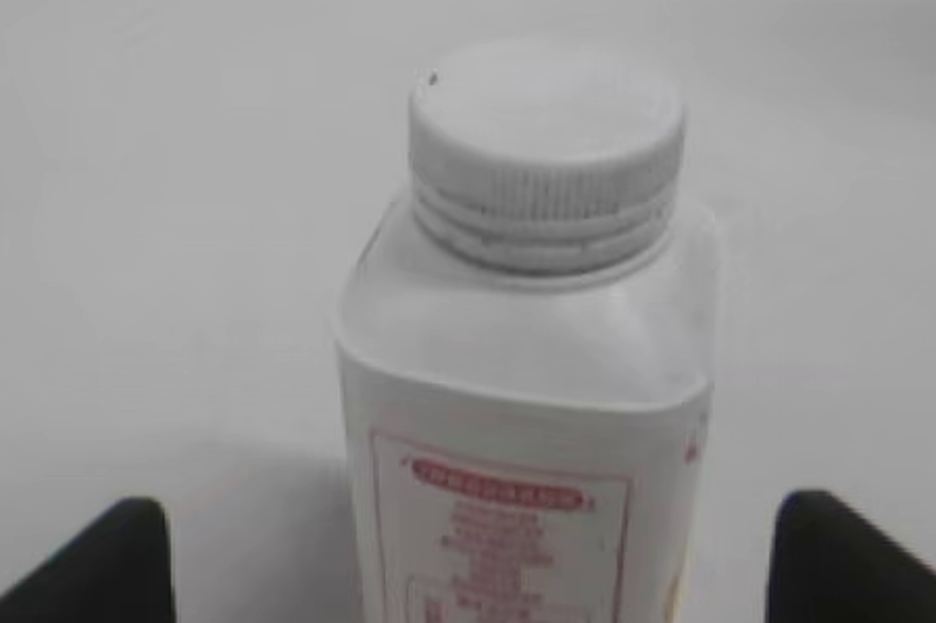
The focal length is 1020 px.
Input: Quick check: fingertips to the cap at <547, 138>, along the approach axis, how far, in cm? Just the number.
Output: 2.7
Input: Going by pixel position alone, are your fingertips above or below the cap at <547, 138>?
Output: below
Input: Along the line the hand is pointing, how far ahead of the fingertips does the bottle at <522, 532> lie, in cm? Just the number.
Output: 2.4
